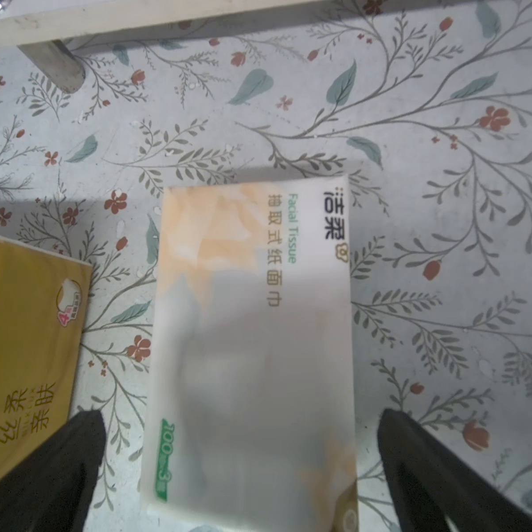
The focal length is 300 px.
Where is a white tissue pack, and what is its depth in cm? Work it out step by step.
Location: (251, 451)
Edges: (153, 357), (351, 354)
Apparent size = sqrt((351 - 153)^2 + (357 - 354)^2) = 198 px
Physical size: about 8.3 cm
Depth = focal length * physical size / apparent size = 300 * 8.3 / 198 = 12.6 cm
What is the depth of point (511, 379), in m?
0.153
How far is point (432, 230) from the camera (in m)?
0.173
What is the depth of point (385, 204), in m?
0.180
